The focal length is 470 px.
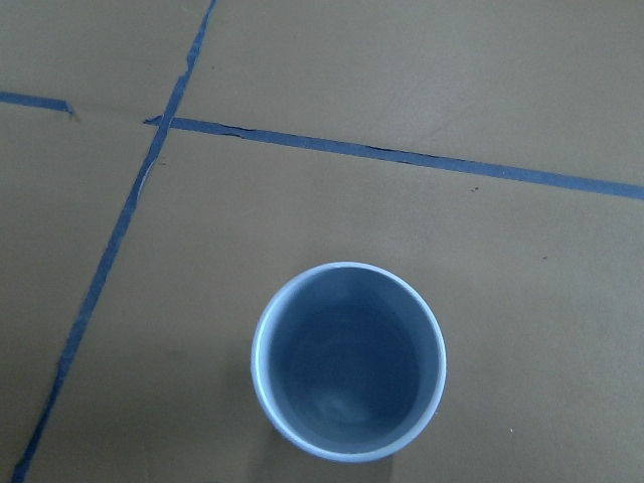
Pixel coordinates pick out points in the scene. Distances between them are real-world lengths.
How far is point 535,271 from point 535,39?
0.646 feet

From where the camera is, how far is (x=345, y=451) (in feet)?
0.594

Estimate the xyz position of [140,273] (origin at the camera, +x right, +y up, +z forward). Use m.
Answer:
(-0.125, -0.023, 0.319)

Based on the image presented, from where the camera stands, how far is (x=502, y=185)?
0.324m

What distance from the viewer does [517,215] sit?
0.315 metres

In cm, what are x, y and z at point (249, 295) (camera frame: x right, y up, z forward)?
(-4.9, -3.7, 30.7)

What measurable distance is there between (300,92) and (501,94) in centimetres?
15.5

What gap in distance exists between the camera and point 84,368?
0.296 metres

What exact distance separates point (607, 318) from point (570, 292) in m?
0.026

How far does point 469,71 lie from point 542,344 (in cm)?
21.3

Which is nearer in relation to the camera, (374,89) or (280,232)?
(280,232)

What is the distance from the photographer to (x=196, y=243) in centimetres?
32.5

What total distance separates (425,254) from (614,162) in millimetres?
151

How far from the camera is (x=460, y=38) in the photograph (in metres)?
0.378

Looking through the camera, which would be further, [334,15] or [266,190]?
[334,15]

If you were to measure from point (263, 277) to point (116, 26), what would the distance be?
27.6 cm

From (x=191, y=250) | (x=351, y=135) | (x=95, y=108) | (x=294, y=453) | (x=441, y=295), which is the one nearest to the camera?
(x=294, y=453)

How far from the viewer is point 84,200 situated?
1.129 ft

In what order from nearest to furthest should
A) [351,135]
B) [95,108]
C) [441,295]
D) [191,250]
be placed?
[441,295] < [191,250] < [351,135] < [95,108]

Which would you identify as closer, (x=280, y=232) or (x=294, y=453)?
(x=294, y=453)

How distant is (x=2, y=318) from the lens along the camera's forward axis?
0.313 metres

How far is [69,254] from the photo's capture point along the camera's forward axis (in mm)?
328

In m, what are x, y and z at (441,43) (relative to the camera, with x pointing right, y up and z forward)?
(0.096, 0.159, 0.377)
